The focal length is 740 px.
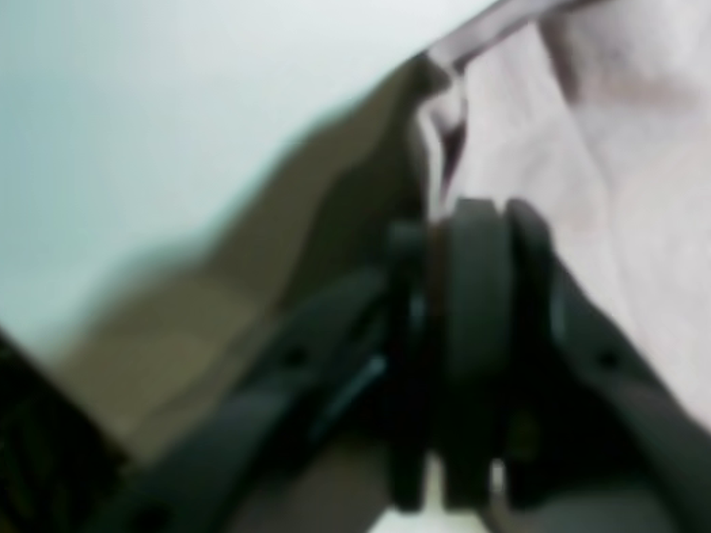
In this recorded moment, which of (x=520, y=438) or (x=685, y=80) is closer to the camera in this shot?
(x=520, y=438)

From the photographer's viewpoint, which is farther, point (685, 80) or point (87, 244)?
point (685, 80)

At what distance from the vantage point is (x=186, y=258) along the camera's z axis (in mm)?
111

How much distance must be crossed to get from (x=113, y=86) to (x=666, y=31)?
110mm

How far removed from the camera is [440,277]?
0.104 meters

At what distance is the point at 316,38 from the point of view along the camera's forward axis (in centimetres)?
11.1

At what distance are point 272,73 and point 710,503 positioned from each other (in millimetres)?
81

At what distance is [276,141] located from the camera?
112 mm

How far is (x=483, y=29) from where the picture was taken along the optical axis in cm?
12.6

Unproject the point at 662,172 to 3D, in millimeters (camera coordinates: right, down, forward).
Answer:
(72, -22, 166)

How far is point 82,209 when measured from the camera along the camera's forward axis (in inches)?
4.01

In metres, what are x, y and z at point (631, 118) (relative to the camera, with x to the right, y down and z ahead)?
(0.060, -0.032, 0.154)

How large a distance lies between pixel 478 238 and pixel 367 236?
0.083ft

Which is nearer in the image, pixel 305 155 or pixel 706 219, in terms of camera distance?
pixel 305 155

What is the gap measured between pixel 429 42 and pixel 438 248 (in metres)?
0.037

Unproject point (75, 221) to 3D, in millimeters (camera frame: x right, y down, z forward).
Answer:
(-36, -6, 102)

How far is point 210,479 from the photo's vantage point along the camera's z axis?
71mm

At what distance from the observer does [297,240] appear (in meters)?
0.119

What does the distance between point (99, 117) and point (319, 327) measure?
39mm

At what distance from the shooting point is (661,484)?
0.066m

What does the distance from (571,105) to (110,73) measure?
88 mm
